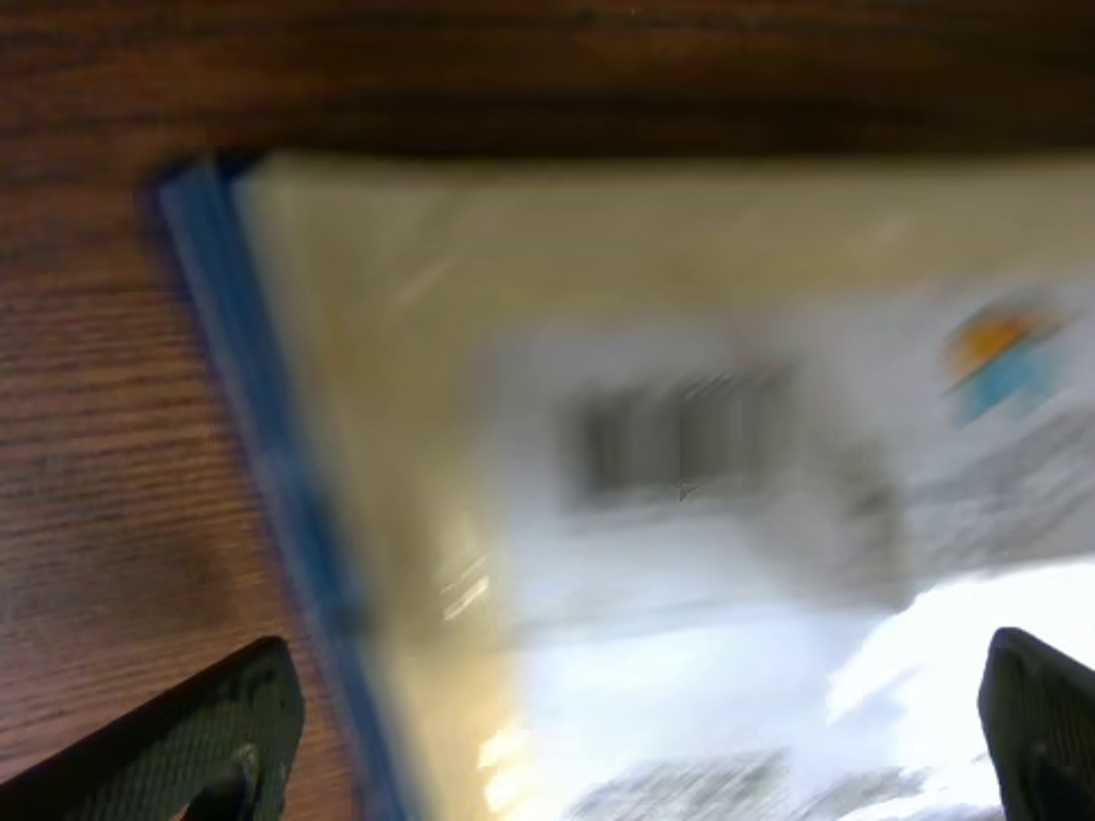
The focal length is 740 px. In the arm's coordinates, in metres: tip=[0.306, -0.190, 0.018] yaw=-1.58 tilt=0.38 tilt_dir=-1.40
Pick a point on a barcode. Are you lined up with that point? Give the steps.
Barcode: at (676, 441)
Spot straight below the gripper: (571, 551)
Offset right in the image: about 0.018 m
Offset up in the image: about 0.017 m
Image right, in the arm's axes = (cos(yaw), sin(yaw)) = (cos(-1.58), sin(-1.58)) = (-0.009, -1.000)
Image up, in the arm's axes = (-sin(yaw), cos(yaw)) = (1.000, -0.009)
Move = offset right * image right + offset up * image up = 0.018 * (-0.009, -1.000) + 0.017 * (1.000, -0.009) = (0.017, -0.018) m
Goal = tip + move = (0.306, -0.190) + (0.017, -0.018) = (0.323, -0.208) m
Distance to move = sqrt(0.017^2 + (-0.018)^2) = 0.025 m
Lined up (within 0.02 m)? 0.025 >= 0.02, so no
